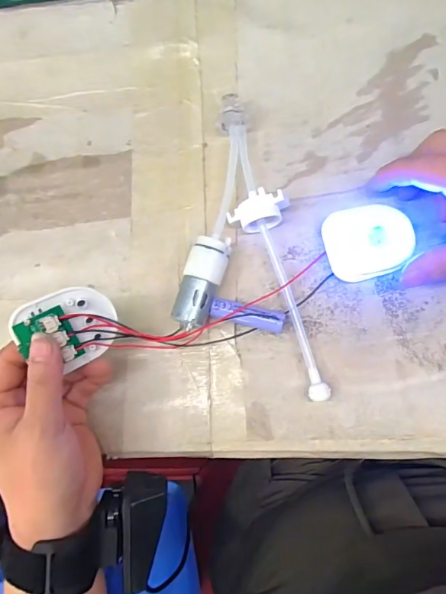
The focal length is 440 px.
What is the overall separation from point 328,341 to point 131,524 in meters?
0.168

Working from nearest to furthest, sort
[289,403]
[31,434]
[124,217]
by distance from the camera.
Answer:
1. [31,434]
2. [289,403]
3. [124,217]

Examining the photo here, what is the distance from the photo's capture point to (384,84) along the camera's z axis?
0.302 m

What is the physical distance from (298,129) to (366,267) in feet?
0.362

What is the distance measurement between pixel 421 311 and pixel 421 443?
83mm

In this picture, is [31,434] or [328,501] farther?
[328,501]

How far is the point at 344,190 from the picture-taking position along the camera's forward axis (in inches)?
11.85

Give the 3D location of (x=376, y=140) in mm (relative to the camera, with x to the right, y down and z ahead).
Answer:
(106, -108, 300)

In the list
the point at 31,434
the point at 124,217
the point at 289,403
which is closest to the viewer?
the point at 31,434

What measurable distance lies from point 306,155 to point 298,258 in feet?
0.244

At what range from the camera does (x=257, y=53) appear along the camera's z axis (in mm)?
316

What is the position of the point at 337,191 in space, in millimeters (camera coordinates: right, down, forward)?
(80, -73, 302)

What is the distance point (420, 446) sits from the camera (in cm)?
27.3

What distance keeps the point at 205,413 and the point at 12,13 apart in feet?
1.098

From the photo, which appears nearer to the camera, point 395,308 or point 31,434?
point 31,434

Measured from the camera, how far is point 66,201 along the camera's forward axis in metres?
0.331

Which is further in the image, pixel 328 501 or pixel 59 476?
pixel 328 501

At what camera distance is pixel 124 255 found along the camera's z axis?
1.042 feet

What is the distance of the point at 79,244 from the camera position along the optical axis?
32.5 cm

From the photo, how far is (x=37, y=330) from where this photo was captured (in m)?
0.248

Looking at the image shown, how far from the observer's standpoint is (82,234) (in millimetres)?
326

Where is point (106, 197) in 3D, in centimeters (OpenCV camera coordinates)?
(-8.7, -7.4, 32.5)

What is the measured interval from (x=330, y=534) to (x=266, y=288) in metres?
0.193
